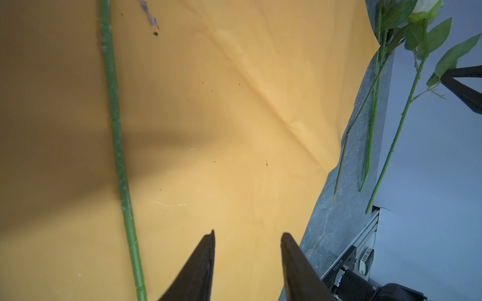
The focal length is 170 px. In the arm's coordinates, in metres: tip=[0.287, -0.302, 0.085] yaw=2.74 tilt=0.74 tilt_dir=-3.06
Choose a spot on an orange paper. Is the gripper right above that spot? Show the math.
Orange paper: pixel (235, 104)
Spot straight below the gripper: (191, 201)
Error right in the picture ≈ 0.044 m
Error up in the picture ≈ 0.078 m
Picture right, in the arm's axes = (cos(yaw), sin(yaw)) = (cos(2.74), sin(2.74)) = (-0.920, 0.391)
Picture up, in the arm's axes = (-sin(yaw), cos(yaw)) = (-0.391, -0.920)
Move = error right * picture right + error up * picture up = 0.044 * (-0.920, 0.391) + 0.078 * (-0.391, -0.920) = (-0.071, -0.055) m
Target = tip + move = (0.287, -0.302) + (-0.071, -0.055) = (0.216, -0.357) m
Distance to move = sqrt((-0.071)^2 + (-0.055)^2) = 0.090 m
Lined up (within 0.02 m)? 0.090 >= 0.02, so no
